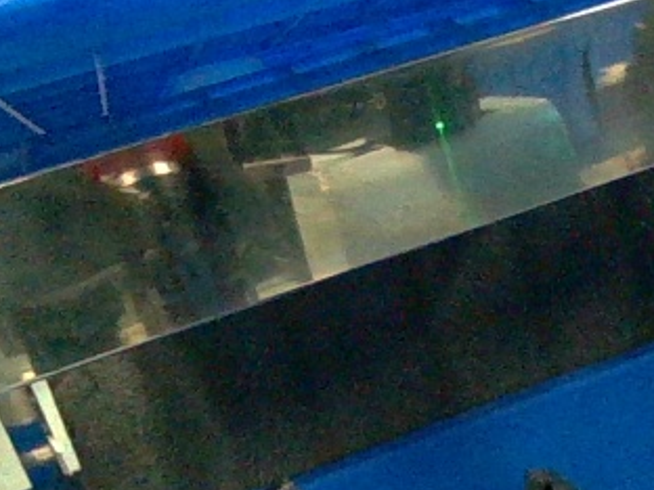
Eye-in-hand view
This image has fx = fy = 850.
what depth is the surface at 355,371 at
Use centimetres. about 46.5 centimetres
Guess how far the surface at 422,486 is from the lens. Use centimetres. about 46.6 centimetres
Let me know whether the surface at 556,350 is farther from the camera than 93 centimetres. no
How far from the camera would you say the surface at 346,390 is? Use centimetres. about 46.5 centimetres
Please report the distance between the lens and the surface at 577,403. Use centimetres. about 48.6 centimetres
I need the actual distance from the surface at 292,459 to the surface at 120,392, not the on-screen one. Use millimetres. about 101 millimetres
